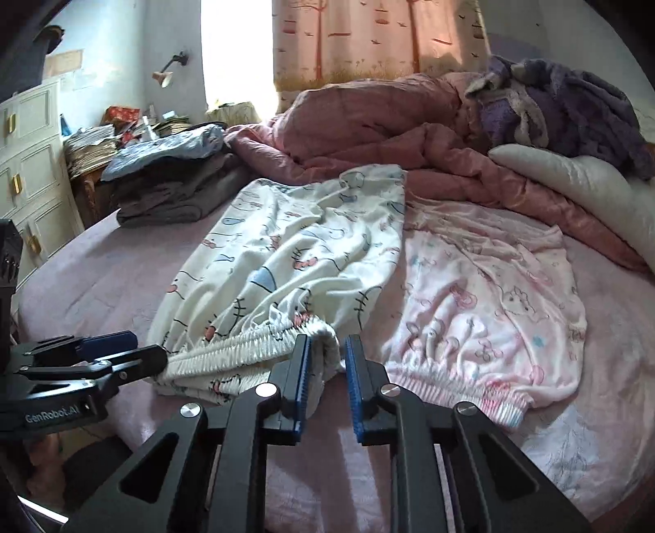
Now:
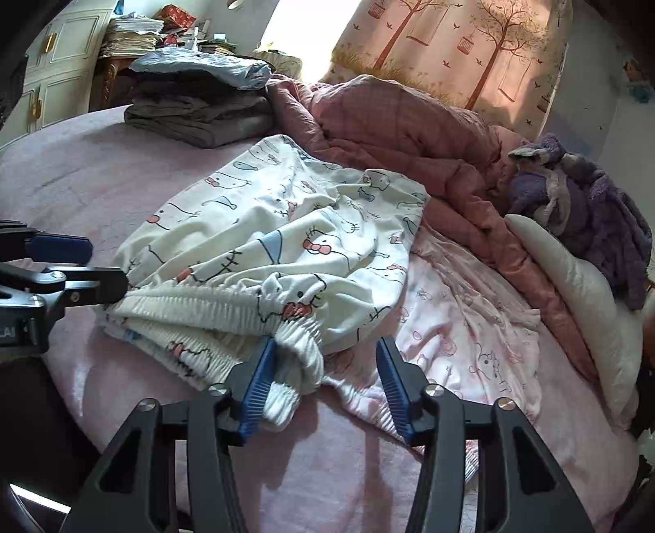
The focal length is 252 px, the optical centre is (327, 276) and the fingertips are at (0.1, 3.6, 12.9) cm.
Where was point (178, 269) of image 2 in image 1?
[201, 327]
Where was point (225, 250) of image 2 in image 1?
[231, 301]
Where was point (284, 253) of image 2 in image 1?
[278, 281]
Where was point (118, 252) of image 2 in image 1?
[152, 331]
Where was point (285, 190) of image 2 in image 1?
[268, 228]
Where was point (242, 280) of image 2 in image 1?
[252, 319]
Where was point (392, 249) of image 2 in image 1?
[384, 235]
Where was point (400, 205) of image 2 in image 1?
[381, 192]
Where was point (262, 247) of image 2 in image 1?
[256, 285]
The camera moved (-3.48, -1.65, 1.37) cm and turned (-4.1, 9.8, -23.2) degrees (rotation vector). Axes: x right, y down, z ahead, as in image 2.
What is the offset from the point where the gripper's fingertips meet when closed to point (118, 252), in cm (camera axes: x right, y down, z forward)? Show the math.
In image 1: (152, 331)
Lens distortion: significant, but it mostly cancels in the depth
Corrected for the turn = (152, 331) rotated by (4.1, -9.8, 23.2) degrees = (75, 226)
Shift in x = 75 - 118 = -43 px
Pixels from centre = 75 - 327 = -252 px
Depth = (focal length * move right - pixels from centre * move ahead) / shift = (252 * (-3.48) - (-252) * 1.37) / (-43) = (-876.96 - (-345.24)) / (-43) = -531.72 / (-43) = 12.4 cm
Right of the camera: about -13.9 cm
Down from the camera: about -1.6 cm
From the fingertips = (right, down, depth) - fingertips = (-13.9, -1.6, 12.4) - (0.1, 3.6, 12.9) = (-14.0, -5.2, -0.5) cm
Between the fingers? no
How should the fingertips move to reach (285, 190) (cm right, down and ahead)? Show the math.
In image 1: (268, 228)
Lens distortion: small
Corrected for the turn = (268, 228) rotated by (4.1, -9.8, 23.2) degrees = (250, 177)
Shift in x = 250 - 285 = -35 px
Pixels from centre = 250 - 327 = -77 px
Depth = (focal length * move right - pixels from centre * move ahead) / shift = (252 * (-3.48) - (-77) * 1.37) / (-35) = (-876.96 - (-105.49)) / (-35) = -771.47 / (-35) = 22.0 cm
Right of the camera: about -3.9 cm
Down from the camera: about -7.9 cm
From the fingertips = (right, down, depth) - fingertips = (-3.9, -7.9, 22.0) - (0.1, 3.6, 12.9) = (-4.0, -11.5, 9.1) cm
Between the fingers? no
